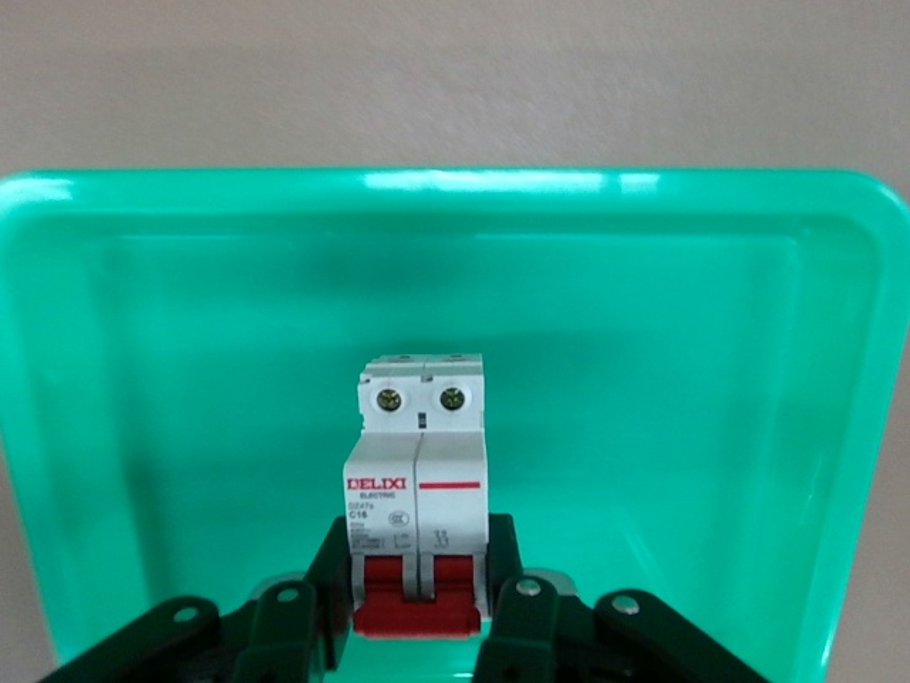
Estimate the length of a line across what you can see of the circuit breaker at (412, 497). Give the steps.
True size ≈ 3.6 cm
Endpoints: (345, 499), (487, 495)
Size in the image = √((487 - 345)² + (499 - 495)²) = 142 px
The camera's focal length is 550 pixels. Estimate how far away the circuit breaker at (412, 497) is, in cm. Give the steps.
Depth = focal length · true size / size in the image = 550 · 3.6 / 142 = 13.9 cm
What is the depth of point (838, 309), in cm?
20.3
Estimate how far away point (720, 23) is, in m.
0.194
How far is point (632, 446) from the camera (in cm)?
23.9
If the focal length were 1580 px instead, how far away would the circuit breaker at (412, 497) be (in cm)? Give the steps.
Depth = focal length · true size / size in the image = 1580 · 3.6 / 142 = 40.1 cm
